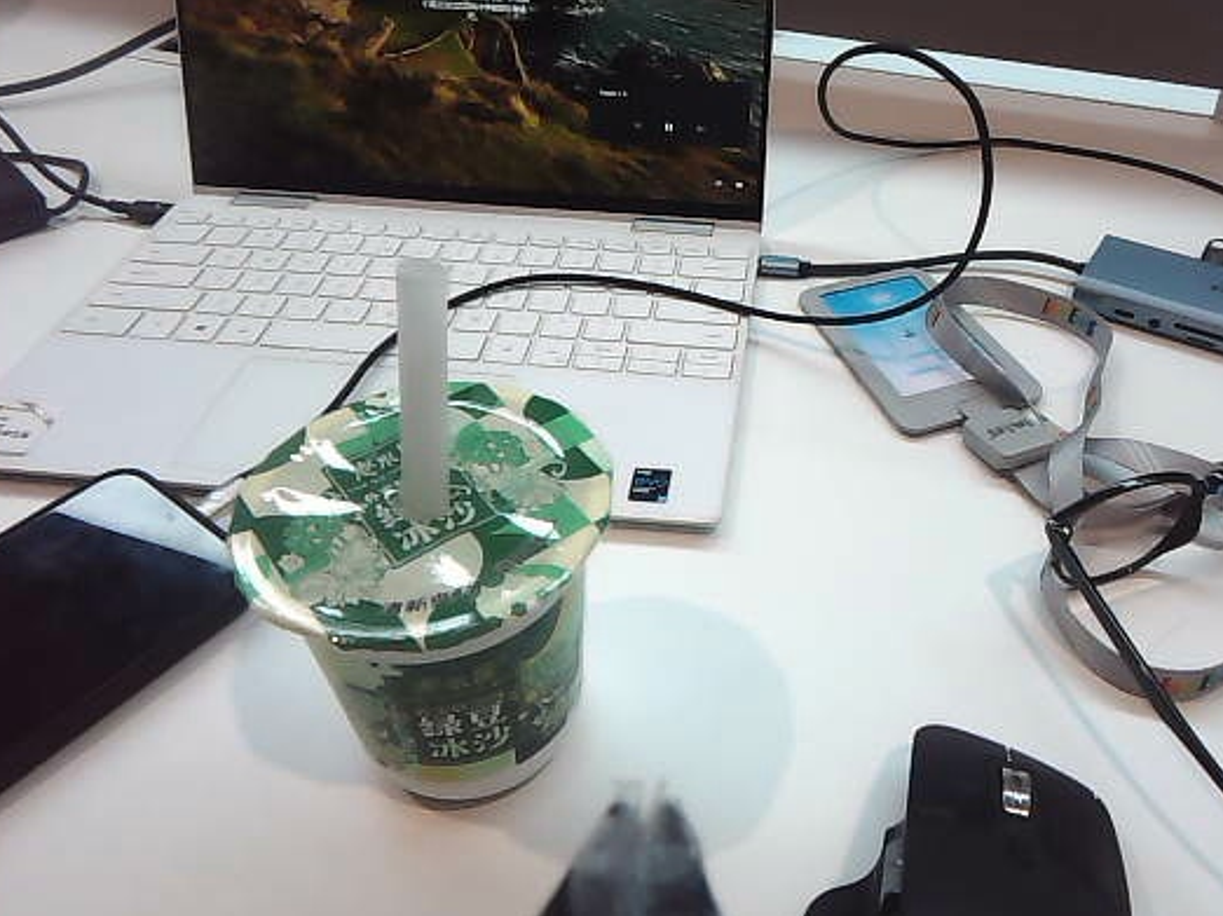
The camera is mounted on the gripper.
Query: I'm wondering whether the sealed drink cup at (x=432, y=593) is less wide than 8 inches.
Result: Yes
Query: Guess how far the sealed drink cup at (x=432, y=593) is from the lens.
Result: 23.6 centimetres
